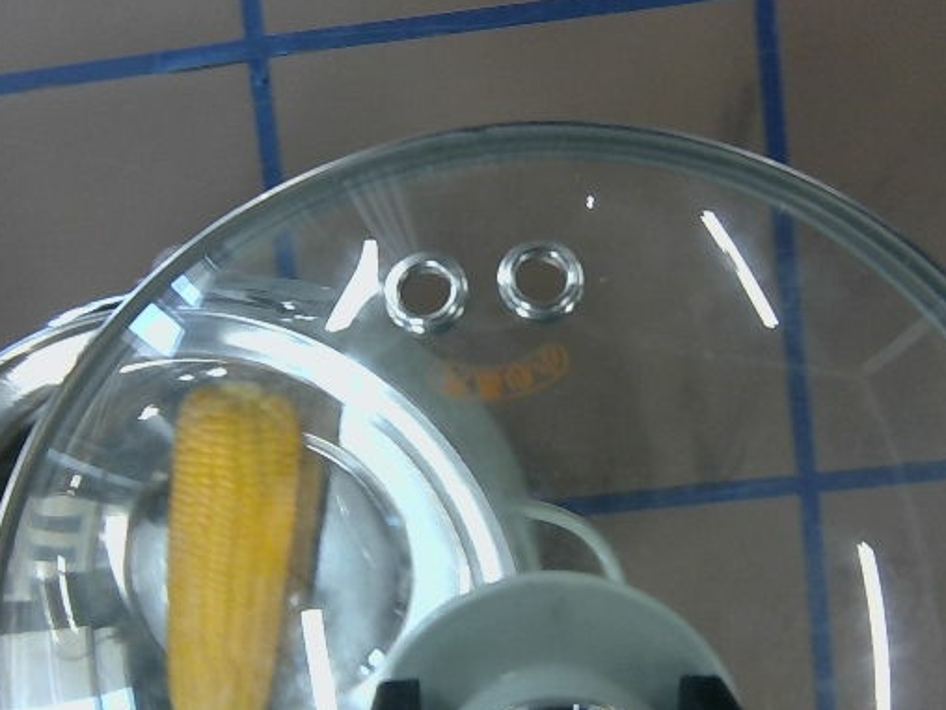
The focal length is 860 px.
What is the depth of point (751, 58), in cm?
39.9
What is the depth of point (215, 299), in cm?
21.3
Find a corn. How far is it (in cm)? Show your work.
Location: (239, 444)
Opposite edges: (169, 587), (285, 595)
Apparent size = sqrt((285 - 169)^2 + (595 - 587)^2) = 116 px
True size ≈ 3.5 cm
Distance from the camera = focal length * true size / apparent size = 860 * 3.5 / 116 = 25.9 cm
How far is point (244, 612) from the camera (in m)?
0.267
